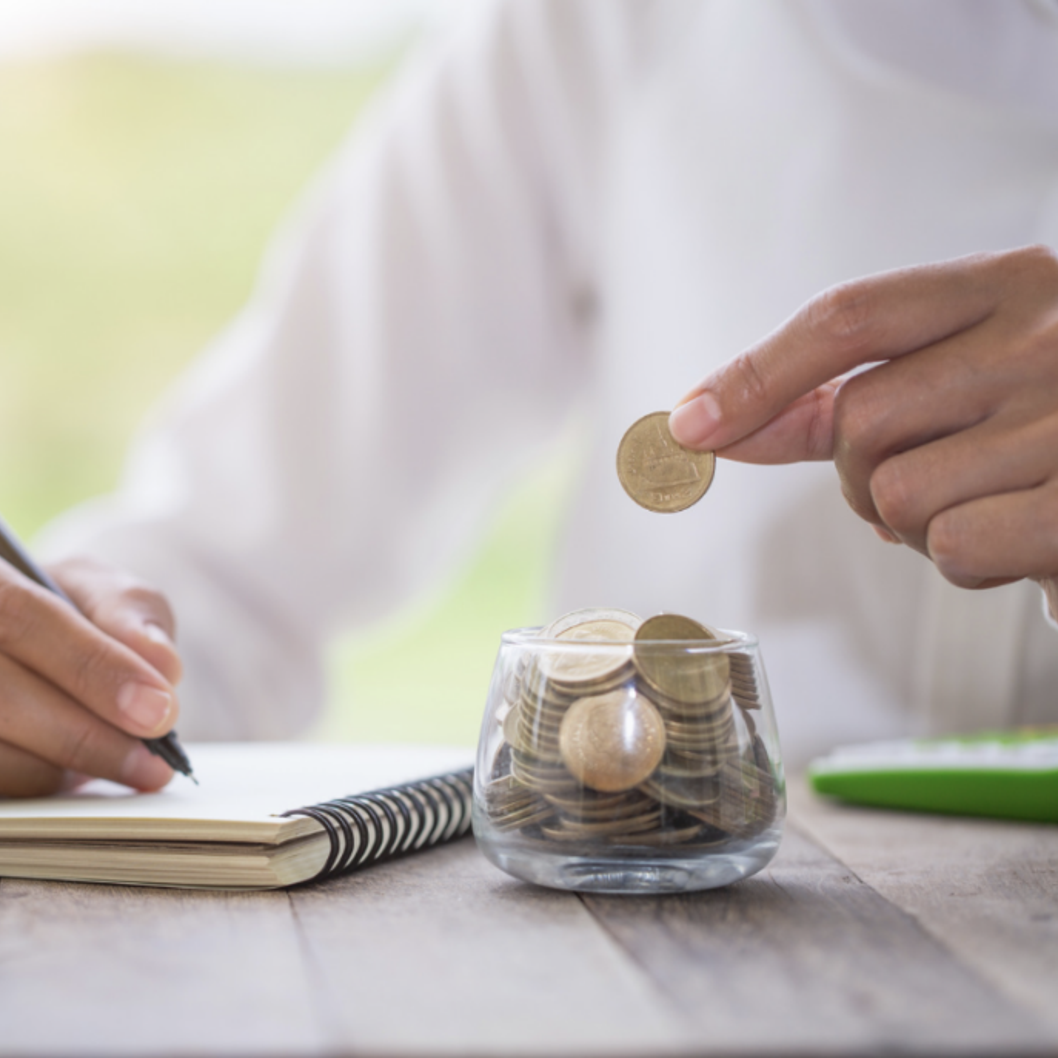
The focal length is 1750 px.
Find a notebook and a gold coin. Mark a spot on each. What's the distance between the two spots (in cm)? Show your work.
Notebook: at (187, 818), depth ≈ 36.8 cm
Gold coin: at (612, 739), depth ≈ 33.4 cm
Difference across the image ≈ 8.5 cm
Depth difference = 36.8 − 33.4 = 3.4 cm
Distance = √(difference across the image² + depth difference²) = √(8.5² + 3.4²) = 9.2 cm
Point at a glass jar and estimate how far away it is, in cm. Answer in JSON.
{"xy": [629, 764], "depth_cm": 33.4}
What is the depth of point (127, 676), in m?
0.41
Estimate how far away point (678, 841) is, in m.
0.34
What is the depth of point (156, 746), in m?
0.42
